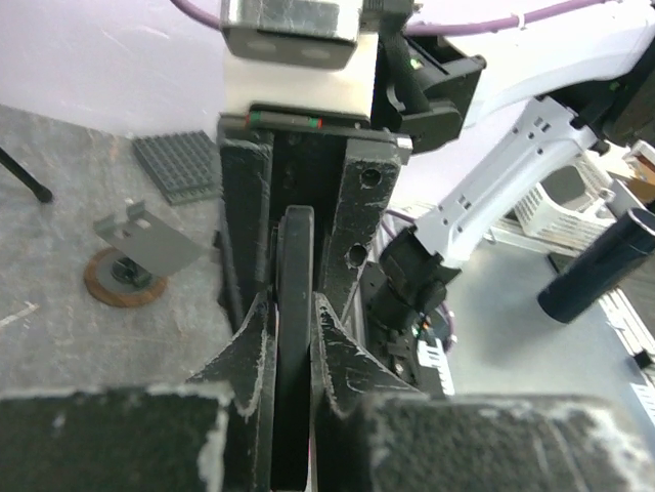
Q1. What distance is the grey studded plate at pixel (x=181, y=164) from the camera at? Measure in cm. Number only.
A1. 68.4

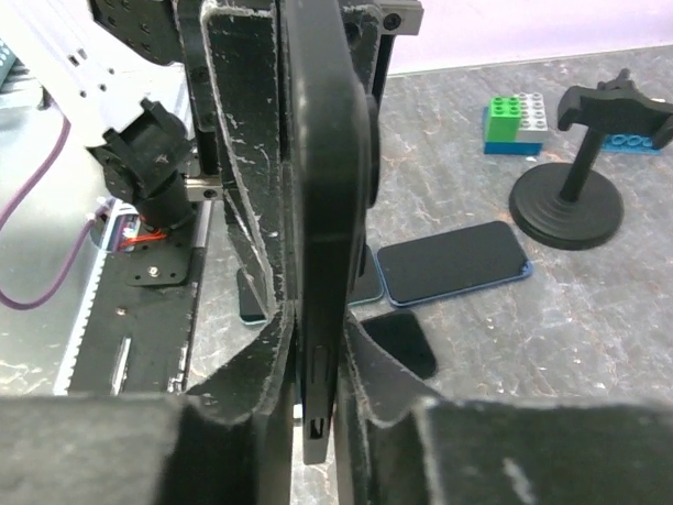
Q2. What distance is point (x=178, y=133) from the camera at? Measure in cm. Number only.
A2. 46.7

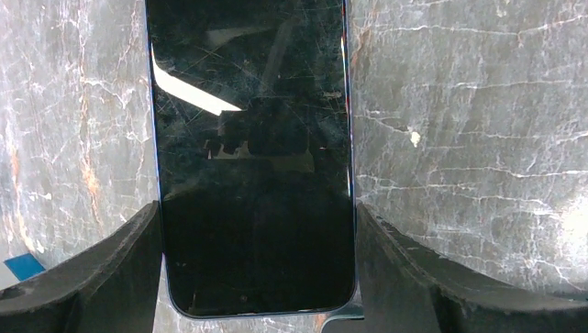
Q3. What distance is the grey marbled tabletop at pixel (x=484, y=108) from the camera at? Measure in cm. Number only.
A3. 12.8

